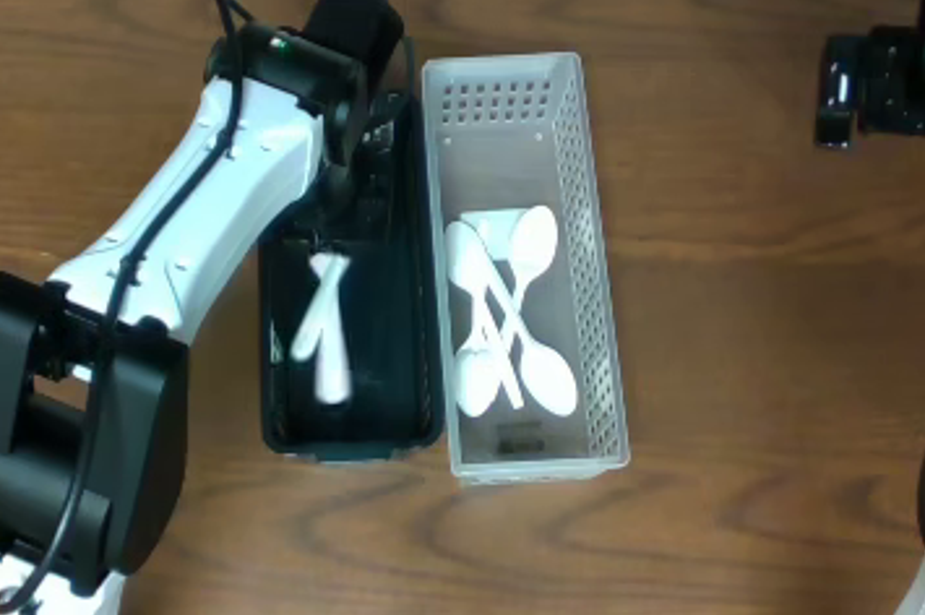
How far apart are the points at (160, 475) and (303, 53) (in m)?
0.247
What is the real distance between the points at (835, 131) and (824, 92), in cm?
2.4
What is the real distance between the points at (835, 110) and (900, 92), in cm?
3.9
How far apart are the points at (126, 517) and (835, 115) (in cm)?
48.6
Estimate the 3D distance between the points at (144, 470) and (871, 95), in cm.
47.3
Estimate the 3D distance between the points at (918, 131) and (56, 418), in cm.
50.4
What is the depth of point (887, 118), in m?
0.687
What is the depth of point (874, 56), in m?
0.695
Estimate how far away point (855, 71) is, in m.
0.715
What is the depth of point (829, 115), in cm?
71.8
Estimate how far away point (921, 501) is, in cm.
56.1
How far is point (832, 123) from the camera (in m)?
0.717
